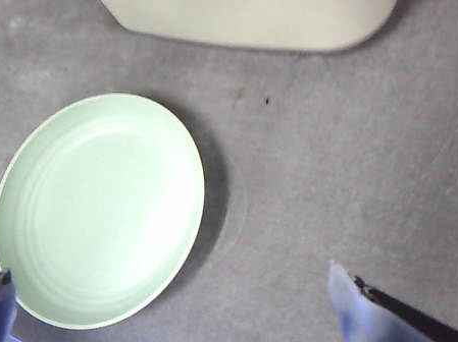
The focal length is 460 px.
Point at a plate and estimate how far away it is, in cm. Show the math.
Location: (97, 206)
Edge pixels: (43, 321), (153, 101)
Span in the image = √((153 − 43)² + (321 − 101)²) = 246 px
Real span ≈ 19.6 cm
Distance = focal length × real span ÷ span in the image = 460 × 19.6 ÷ 246 = 36.7 cm
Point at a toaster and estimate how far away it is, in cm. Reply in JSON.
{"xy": [252, 2], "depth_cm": 31.2}
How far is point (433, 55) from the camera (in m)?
0.329
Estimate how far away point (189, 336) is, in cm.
33.9
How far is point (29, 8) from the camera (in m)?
0.513
